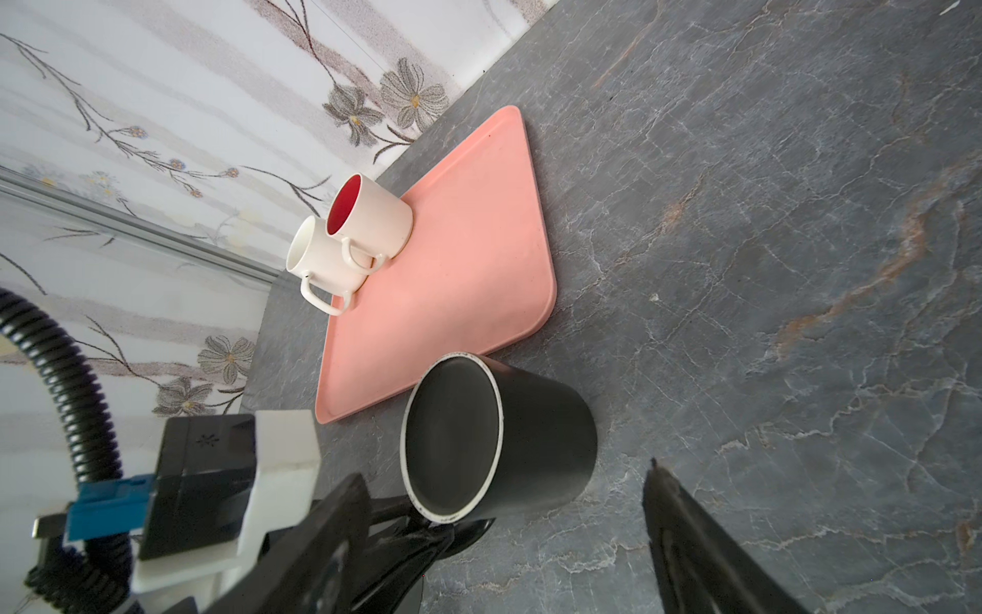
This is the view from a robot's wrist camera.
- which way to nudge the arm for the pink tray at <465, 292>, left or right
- left
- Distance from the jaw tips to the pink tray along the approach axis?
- about 25.6 centimetres
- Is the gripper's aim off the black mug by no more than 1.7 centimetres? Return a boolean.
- false
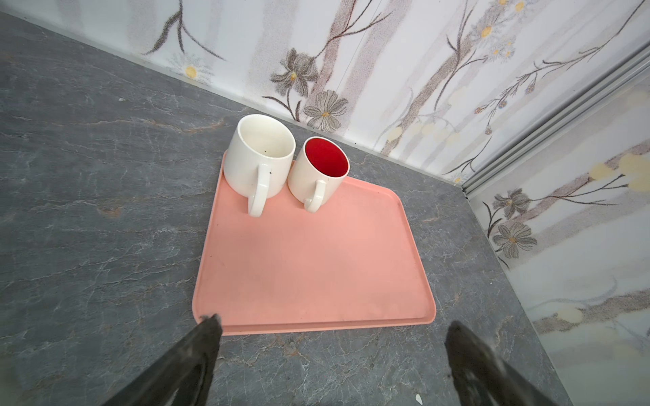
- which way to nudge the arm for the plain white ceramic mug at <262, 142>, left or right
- left
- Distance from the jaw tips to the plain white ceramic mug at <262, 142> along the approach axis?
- about 28.8 centimetres
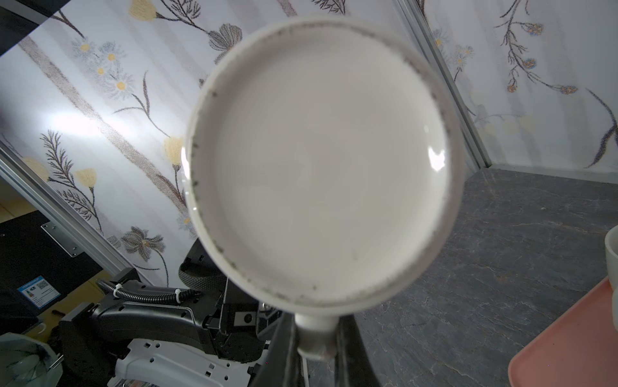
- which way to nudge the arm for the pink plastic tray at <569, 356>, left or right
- right
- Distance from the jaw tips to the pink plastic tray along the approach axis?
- about 9.0 centimetres
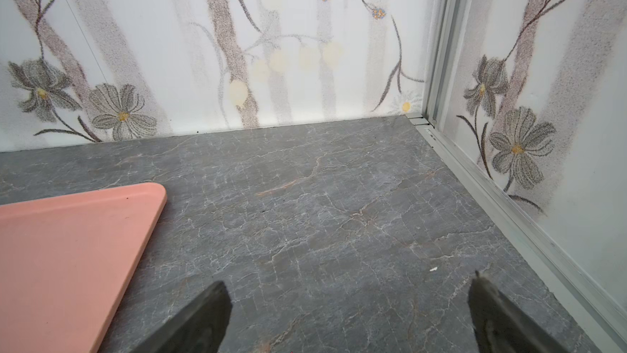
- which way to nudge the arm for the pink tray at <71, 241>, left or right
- left
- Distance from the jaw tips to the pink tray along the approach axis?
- about 12.6 centimetres
